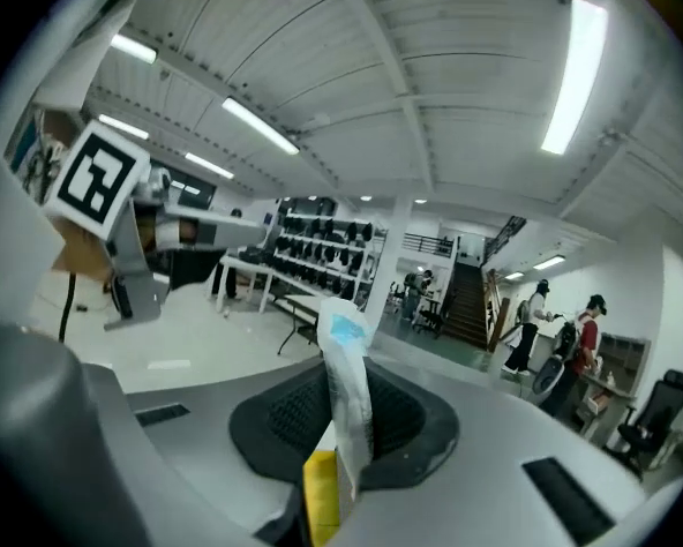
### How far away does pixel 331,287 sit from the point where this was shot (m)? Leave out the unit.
2.634

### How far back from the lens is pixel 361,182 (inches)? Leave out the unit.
124.0

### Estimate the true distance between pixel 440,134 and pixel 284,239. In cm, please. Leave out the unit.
301.8

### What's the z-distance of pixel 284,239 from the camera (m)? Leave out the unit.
3.293

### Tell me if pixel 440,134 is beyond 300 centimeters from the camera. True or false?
false

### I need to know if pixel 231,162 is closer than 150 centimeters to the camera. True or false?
false

